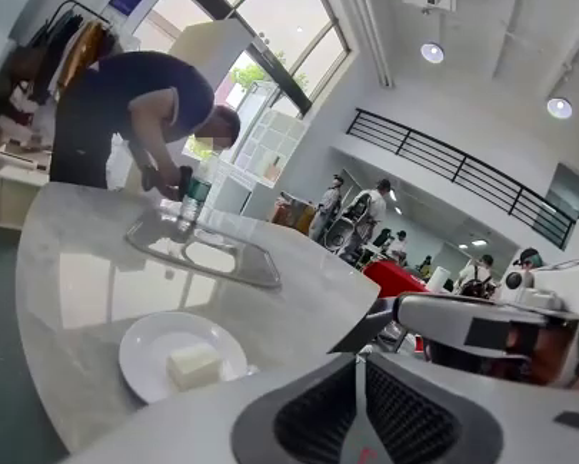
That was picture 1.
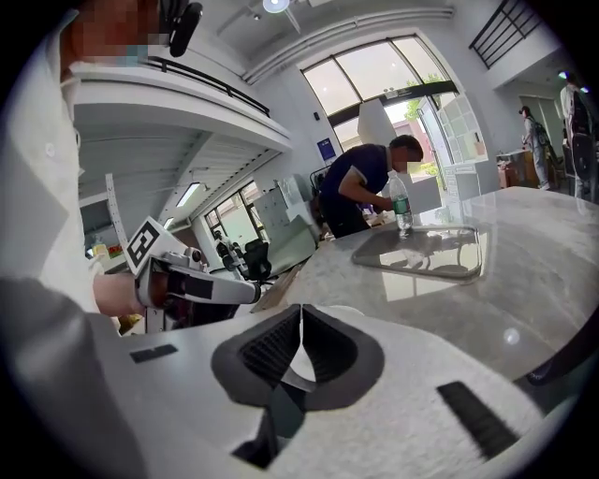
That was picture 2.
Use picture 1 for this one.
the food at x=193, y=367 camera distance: 0.23 metres.
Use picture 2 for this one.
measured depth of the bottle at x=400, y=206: 0.46 metres.
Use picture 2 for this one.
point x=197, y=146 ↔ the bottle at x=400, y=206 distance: 2.68 metres.
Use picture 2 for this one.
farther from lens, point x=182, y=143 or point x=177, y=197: Point x=177, y=197.
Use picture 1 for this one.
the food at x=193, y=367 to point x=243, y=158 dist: 3.73 metres.
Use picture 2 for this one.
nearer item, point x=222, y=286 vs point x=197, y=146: Point x=222, y=286.
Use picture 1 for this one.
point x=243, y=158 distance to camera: 3.64 metres.
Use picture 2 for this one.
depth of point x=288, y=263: 2.96 metres.
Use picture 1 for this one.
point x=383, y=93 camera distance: 4.73 metres.
